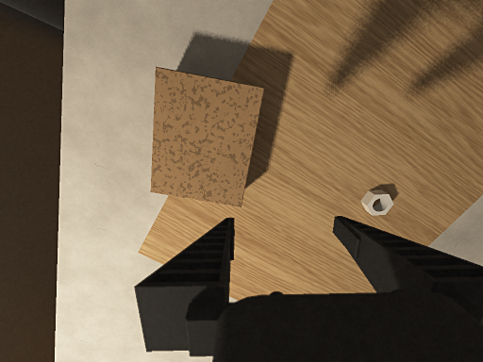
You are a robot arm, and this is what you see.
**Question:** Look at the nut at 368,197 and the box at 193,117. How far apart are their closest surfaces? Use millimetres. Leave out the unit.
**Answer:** 141

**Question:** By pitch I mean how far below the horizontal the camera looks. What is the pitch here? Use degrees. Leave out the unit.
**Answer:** 72

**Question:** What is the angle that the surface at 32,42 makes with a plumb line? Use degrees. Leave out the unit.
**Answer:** 0

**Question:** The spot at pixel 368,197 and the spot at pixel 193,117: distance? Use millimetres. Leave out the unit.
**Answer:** 209

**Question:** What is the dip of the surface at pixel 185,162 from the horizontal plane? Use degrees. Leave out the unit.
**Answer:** 0

